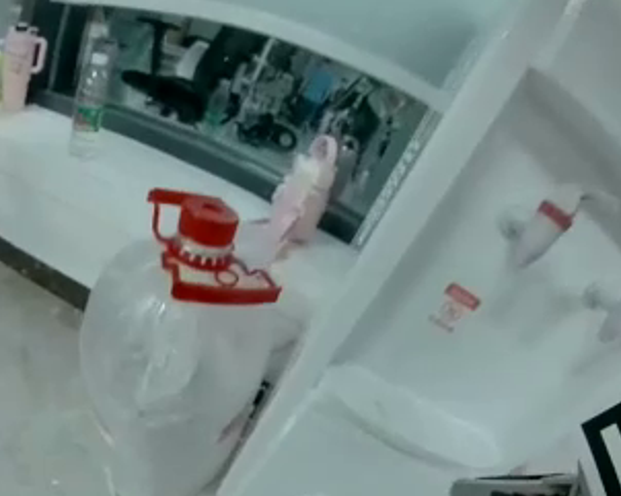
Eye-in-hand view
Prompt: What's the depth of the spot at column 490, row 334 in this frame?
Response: The distance from the camera to the spot at column 490, row 334 is 26.1 centimeters.

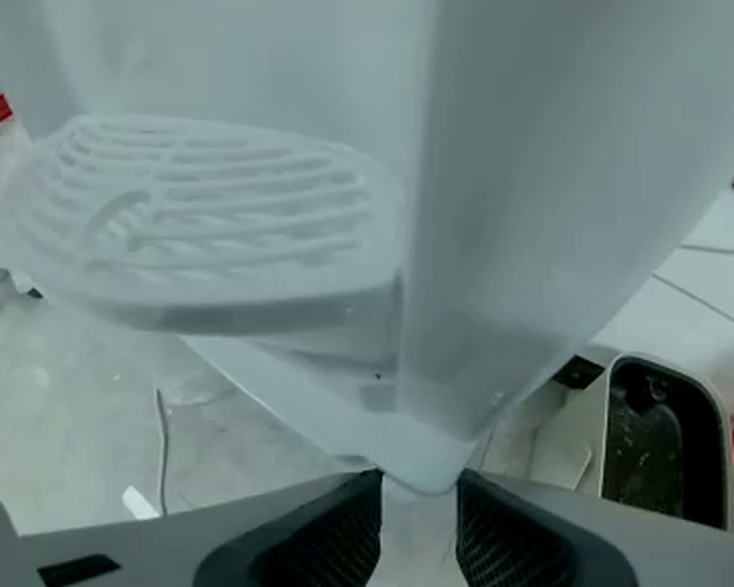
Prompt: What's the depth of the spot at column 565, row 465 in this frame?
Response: The distance from the camera to the spot at column 565, row 465 is 25.4 centimeters.

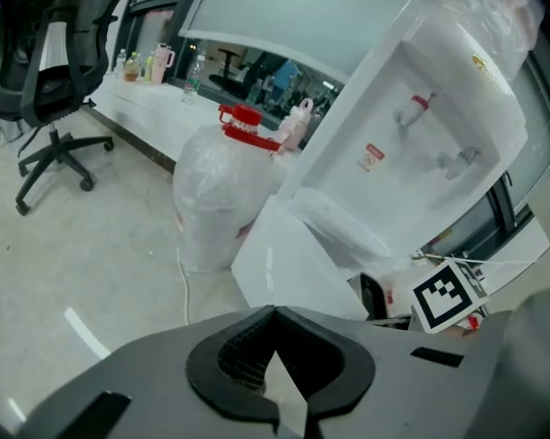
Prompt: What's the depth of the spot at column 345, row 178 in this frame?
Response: The distance from the camera to the spot at column 345, row 178 is 26.7 centimeters.

